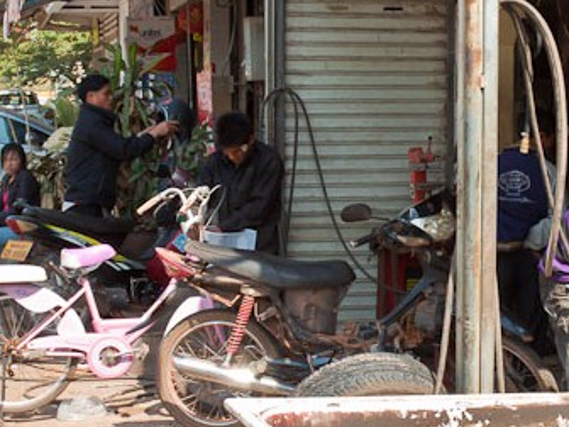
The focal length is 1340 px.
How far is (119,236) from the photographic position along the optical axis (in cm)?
981

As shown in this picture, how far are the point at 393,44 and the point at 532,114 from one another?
12.2ft

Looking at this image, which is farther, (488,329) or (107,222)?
(107,222)

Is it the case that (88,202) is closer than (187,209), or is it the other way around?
(187,209)

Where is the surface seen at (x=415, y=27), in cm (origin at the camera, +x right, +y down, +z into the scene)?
(97, -138, 992)

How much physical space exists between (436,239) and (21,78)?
1747cm

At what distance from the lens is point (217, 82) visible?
14444 mm

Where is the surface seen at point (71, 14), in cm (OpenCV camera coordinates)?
(-322, -303, 2089)

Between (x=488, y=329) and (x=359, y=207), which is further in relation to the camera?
(x=359, y=207)

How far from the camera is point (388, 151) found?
9.80 metres

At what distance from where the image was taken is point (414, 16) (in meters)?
9.93

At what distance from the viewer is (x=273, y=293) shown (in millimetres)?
7629

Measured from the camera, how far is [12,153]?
1272cm

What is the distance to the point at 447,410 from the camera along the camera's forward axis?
18.7 feet

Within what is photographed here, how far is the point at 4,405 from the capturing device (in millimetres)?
8262

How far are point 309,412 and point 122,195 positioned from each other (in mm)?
7051

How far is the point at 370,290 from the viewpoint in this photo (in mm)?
9830

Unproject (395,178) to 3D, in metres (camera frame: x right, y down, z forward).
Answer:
(0.82, -0.26, 9.82)

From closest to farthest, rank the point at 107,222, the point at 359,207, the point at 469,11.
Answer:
1. the point at 469,11
2. the point at 359,207
3. the point at 107,222

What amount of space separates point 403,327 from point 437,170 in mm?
2464

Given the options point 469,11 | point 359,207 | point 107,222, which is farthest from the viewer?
point 107,222

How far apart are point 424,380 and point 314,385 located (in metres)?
0.51

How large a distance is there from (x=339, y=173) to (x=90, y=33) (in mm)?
17735
